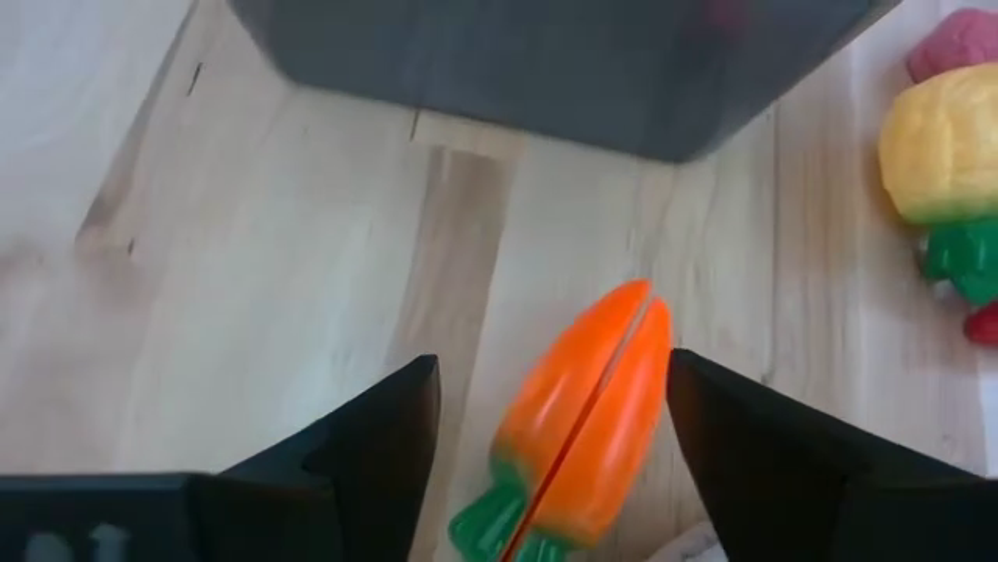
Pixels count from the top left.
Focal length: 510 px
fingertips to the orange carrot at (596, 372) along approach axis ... 0.020 meters
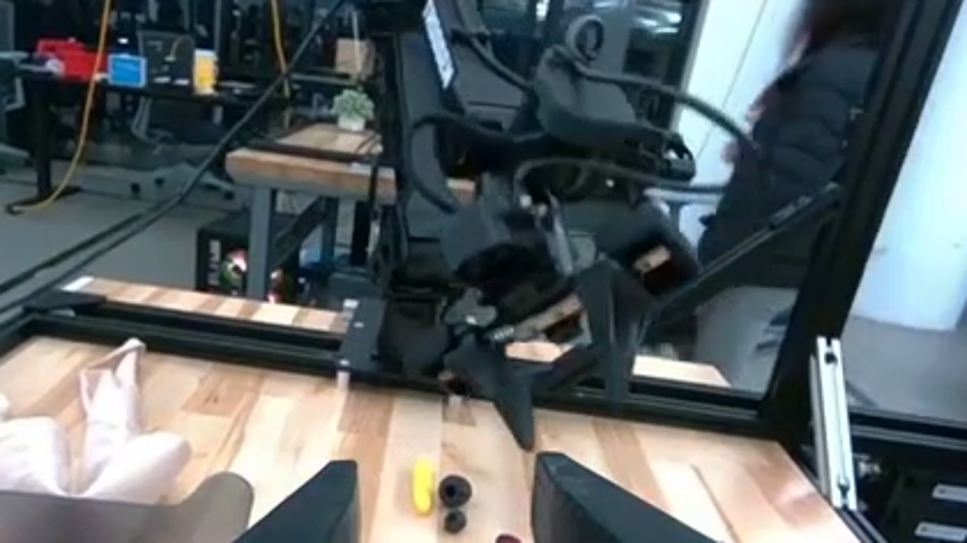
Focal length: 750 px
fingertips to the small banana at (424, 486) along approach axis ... 0.385 meters
